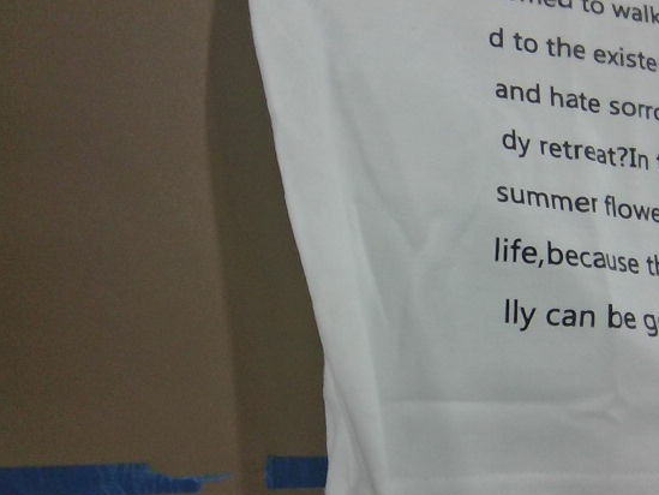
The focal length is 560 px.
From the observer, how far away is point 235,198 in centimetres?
20.0

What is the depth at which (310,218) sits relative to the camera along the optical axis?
190 mm

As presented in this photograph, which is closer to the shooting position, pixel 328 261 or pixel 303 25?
pixel 328 261

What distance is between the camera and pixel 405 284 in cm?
20.0

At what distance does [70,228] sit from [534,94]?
181mm

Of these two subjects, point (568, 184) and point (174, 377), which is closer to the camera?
point (174, 377)

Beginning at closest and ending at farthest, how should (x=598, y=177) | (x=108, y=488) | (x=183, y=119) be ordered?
(x=108, y=488) < (x=183, y=119) < (x=598, y=177)

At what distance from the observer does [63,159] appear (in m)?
0.19

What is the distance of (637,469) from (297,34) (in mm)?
207

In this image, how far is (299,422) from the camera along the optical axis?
193 millimetres

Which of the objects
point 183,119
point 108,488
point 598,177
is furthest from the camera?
point 598,177

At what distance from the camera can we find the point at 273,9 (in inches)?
8.15

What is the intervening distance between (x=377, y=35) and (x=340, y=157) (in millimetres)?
52

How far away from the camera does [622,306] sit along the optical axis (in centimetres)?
21.1

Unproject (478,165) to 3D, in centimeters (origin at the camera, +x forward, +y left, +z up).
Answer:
(21.2, -5.7, 3.1)

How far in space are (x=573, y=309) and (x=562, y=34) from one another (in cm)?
11.4

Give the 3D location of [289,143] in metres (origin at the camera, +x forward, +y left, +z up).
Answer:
(0.197, 0.014, 0.037)

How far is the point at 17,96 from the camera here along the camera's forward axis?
7.56 inches

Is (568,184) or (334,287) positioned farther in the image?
(568,184)

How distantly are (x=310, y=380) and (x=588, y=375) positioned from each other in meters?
0.10

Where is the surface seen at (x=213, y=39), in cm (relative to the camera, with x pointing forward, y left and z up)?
(20.7, 4.3, 7.7)

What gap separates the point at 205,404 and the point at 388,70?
13.8 centimetres

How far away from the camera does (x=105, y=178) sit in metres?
0.19
